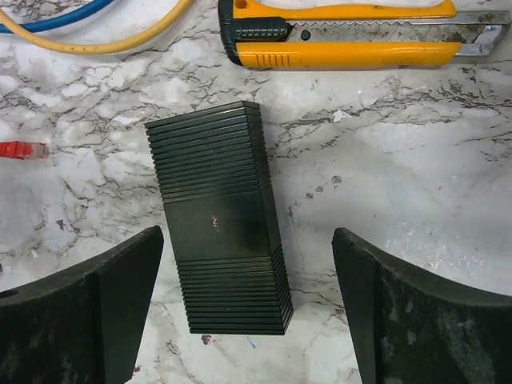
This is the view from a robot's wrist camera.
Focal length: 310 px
Centring the yellow utility knife at [349, 35] horizontally in the photo means moving it to the left.
In camera directions, the yellow-and-black tool handle at [254, 28] must be moved to the red plug at [14, 150] by 19 centimeters left, 6 centimeters down and 7 centimeters forward.
the depth move for the yellow utility knife at [349, 35] to reach the red plug at [14, 150], relative to the camera, is farther
The answer for where the yellow utility knife at [349, 35] is vertically in the image relative to the red plug at [14, 150] is up.
